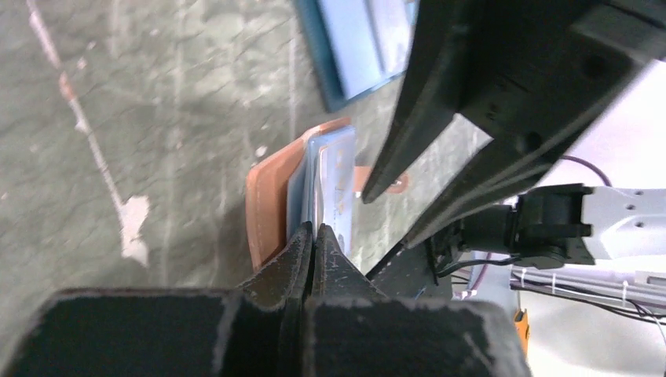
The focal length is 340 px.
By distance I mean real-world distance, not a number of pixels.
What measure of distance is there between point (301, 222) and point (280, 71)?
0.124m

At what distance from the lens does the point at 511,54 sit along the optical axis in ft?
0.460

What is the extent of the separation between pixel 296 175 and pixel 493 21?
102 mm

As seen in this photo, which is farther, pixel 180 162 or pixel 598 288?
pixel 598 288

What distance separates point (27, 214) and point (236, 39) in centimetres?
13.2

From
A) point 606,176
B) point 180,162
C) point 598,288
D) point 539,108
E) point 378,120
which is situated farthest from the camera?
point 598,288

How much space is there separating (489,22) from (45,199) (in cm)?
19.1

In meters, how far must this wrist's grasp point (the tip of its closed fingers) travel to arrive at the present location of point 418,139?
0.072

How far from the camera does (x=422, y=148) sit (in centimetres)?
18.7

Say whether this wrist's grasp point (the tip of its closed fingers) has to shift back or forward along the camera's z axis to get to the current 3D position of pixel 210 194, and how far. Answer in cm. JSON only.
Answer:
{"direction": "forward", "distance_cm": 3.4}

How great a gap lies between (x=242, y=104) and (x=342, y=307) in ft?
0.604

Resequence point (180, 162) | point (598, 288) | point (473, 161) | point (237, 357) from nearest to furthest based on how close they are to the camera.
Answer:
1. point (237, 357)
2. point (473, 161)
3. point (180, 162)
4. point (598, 288)

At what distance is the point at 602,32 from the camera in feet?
0.315

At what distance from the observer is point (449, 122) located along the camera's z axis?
0.635ft

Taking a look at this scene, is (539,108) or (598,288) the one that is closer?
(539,108)

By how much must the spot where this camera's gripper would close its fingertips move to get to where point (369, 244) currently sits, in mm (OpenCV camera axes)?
(39, 30, 151)

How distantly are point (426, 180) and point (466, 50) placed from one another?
0.249 meters

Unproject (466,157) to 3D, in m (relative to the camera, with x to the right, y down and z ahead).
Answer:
(0.198, -0.049, 0.497)

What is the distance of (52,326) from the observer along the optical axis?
3.2cm

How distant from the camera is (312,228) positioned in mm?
133

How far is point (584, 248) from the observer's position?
13.38 inches

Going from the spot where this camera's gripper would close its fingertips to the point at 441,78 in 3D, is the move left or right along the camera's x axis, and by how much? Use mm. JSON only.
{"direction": "right", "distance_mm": 54}

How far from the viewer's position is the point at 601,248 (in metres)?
0.329

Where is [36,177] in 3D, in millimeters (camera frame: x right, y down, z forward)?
(-113, -5, 128)

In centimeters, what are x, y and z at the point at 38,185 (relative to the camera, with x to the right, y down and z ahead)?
(-11.2, -0.2, 12.8)

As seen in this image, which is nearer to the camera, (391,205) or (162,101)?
(162,101)

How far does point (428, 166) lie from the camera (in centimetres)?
39.2
